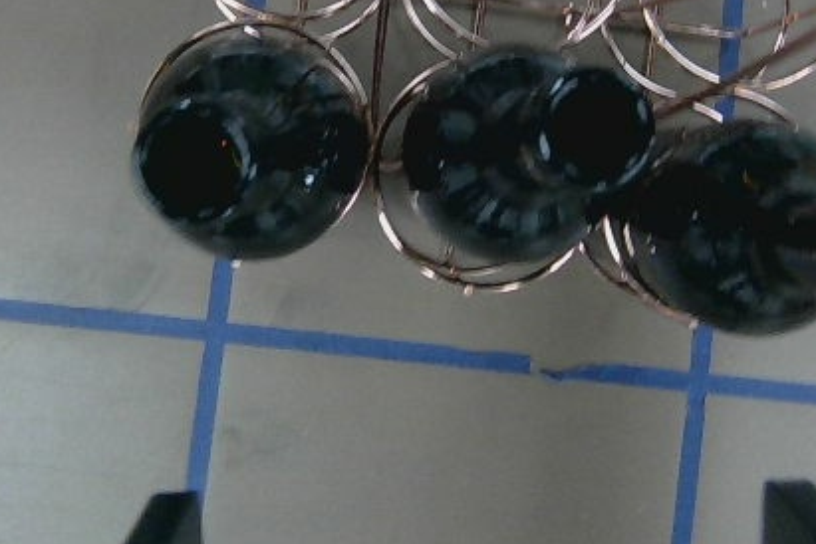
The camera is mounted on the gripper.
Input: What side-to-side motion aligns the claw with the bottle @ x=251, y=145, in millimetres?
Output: left: 45 millimetres
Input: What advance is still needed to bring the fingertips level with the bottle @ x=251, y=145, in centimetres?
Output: approximately 3.9 centimetres
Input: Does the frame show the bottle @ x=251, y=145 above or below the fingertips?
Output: above
